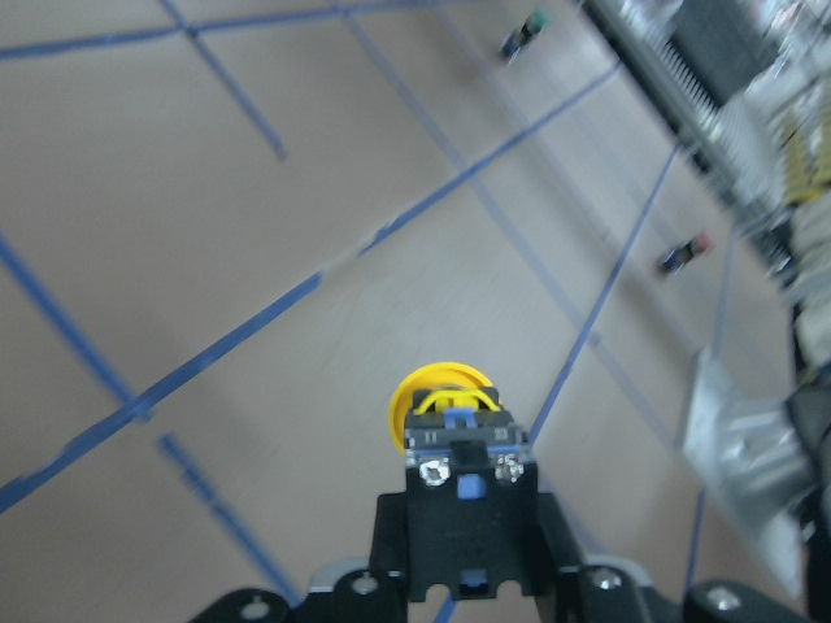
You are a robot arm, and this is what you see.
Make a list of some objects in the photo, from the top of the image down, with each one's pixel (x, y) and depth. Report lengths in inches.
small dark bottle: [538, 21]; 29.4 in
small dark bottle: [674, 260]; 28.4 in
yellow bowl: [438, 374]; 7.4 in

